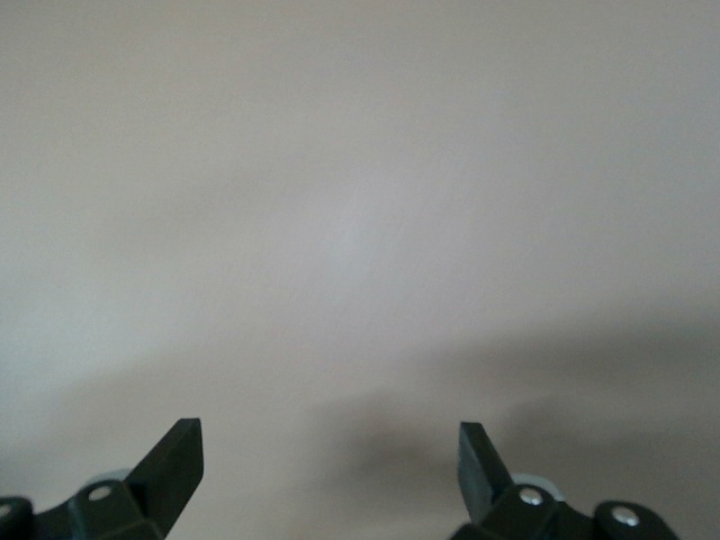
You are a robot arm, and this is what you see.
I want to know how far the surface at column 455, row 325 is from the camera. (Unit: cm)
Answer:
21.3 centimetres
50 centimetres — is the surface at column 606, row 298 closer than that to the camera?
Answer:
yes
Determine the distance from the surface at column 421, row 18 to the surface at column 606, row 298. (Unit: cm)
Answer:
16.6 centimetres
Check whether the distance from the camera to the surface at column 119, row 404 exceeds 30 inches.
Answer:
no
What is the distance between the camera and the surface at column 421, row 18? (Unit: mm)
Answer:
223 millimetres
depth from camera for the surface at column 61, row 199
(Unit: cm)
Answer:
28.4 centimetres
